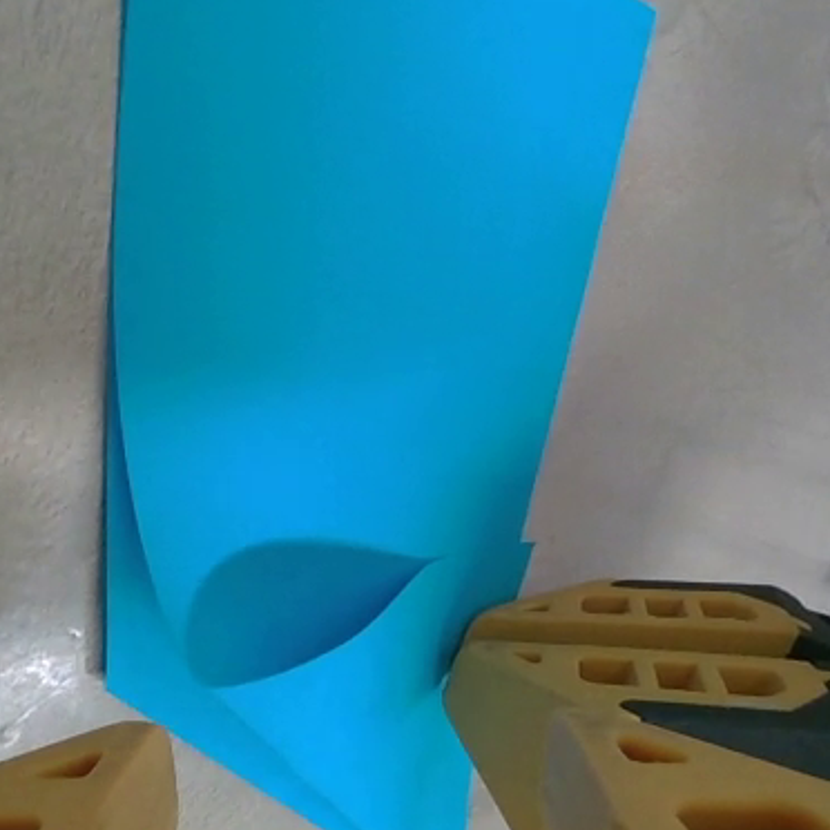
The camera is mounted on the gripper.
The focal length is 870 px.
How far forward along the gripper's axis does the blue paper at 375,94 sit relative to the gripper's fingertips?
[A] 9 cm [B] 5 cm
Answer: B
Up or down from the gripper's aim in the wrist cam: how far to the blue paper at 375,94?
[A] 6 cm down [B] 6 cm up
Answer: B
